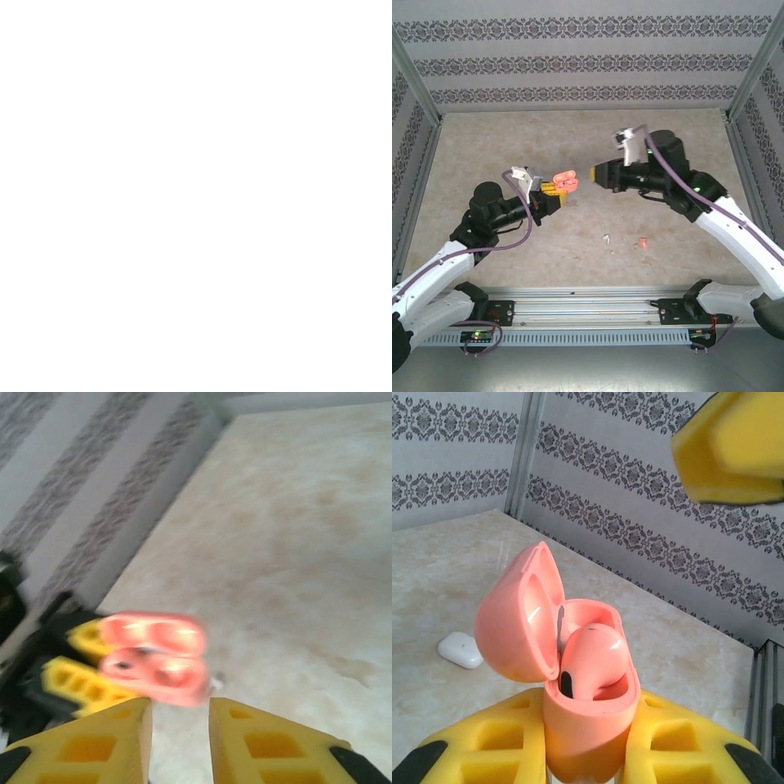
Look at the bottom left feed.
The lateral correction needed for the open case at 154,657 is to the left.
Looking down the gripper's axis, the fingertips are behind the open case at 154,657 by 7.1 cm.
